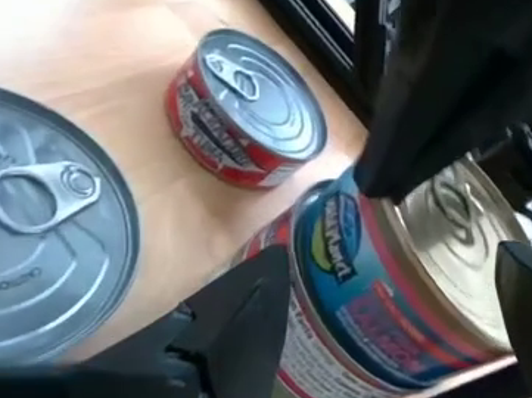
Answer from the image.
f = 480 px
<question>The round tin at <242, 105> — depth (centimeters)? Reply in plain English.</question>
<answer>It's 24.3 centimeters away.</answer>
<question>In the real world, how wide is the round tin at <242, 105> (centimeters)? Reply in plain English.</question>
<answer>My estimate is 7.5 centimeters.</answer>
